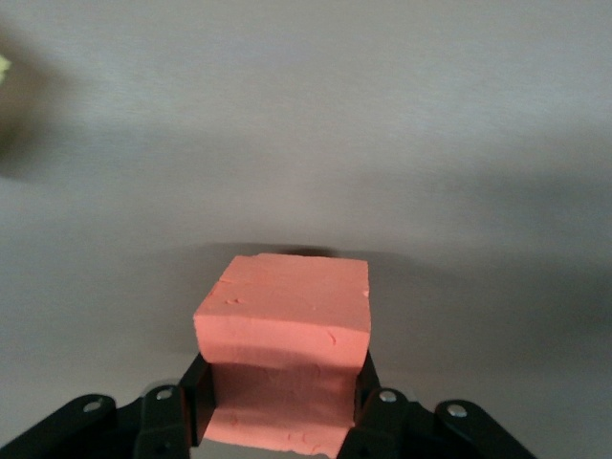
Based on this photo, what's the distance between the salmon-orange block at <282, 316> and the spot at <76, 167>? Roughly 14.7 cm.
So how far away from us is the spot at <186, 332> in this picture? That's 21.8 cm.
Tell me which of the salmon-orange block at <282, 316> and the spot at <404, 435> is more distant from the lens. The salmon-orange block at <282, 316> is more distant.
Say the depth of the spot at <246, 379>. The spot at <246, 379> sits about 13.5 cm away.
